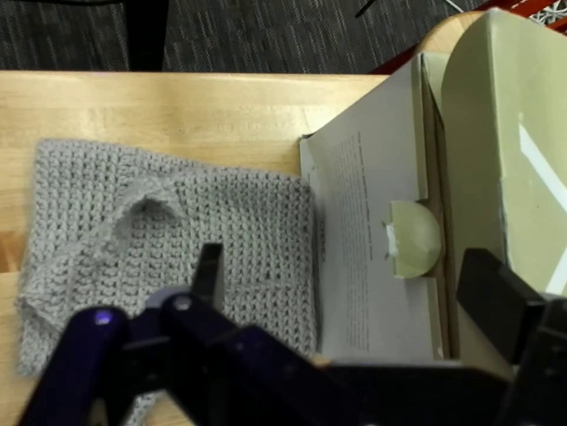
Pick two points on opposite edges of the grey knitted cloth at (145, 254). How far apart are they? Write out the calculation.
Physical size ≈ 17.9 cm
Opposite edges: (25, 257), (311, 250)
Size in pixels = √((311 - 25)² + (257 - 250)²) = 286 px
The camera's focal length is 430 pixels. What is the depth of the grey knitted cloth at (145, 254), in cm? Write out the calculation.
Depth = focal length × physical size / size in pixels = 430 × 17.9 / 286 = 26.9 cm
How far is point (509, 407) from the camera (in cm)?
7.3
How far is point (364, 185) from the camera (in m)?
0.23
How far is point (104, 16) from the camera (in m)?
1.15
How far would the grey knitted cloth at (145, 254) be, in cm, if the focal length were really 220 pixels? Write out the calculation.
Depth = focal length × physical size / size in pixels = 220 × 17.9 / 286 = 13.8 cm
